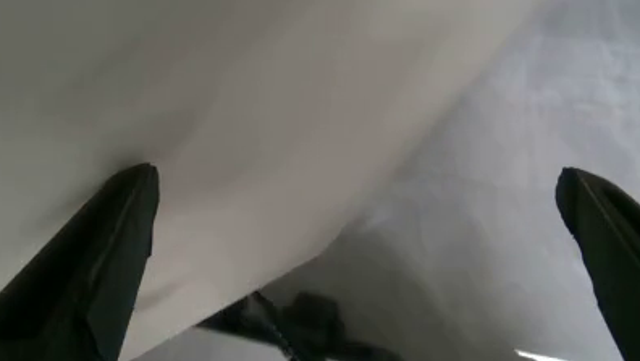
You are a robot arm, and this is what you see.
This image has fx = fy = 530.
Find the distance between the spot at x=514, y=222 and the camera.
25.3 in

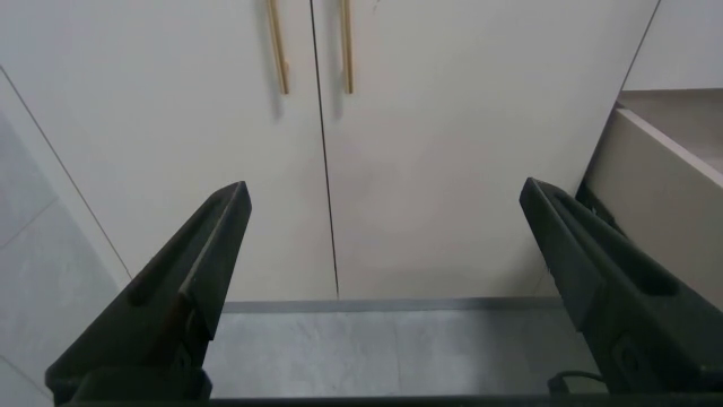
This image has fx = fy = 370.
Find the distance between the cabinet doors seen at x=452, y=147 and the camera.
20.7 in

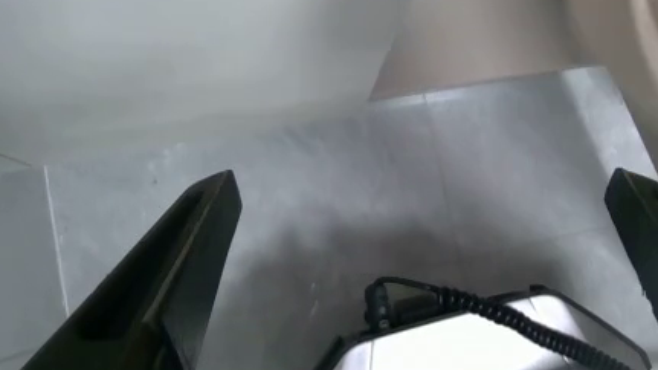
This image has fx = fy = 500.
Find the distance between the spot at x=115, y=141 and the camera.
21.3 in

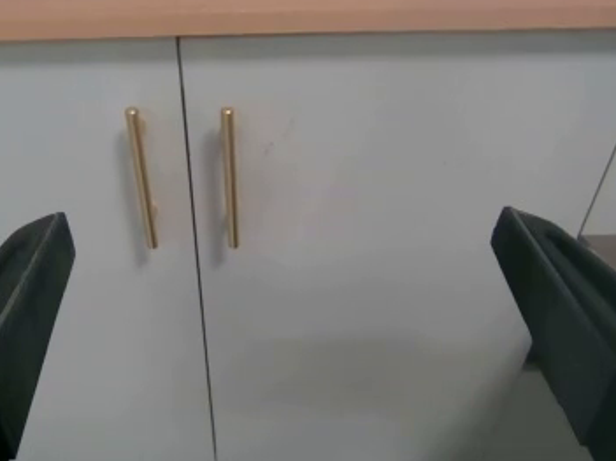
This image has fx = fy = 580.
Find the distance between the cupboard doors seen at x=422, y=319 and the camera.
26.5 in

